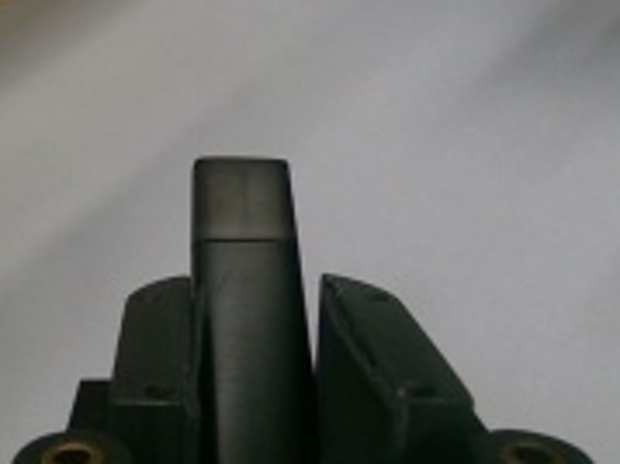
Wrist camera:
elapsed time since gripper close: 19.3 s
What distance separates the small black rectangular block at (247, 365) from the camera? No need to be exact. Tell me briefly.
About 4 inches.
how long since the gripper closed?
19.3 s
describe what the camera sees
A dark, rectangular object with a seam near its end sits between two black gripper jaws, in front of a pale, blurry background.
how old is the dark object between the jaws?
I can't tell its age from a photo.
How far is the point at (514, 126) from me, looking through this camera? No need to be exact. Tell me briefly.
Its depth is about 11 inches.
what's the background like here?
It's a plain, pale grey-white surface with soft shading.
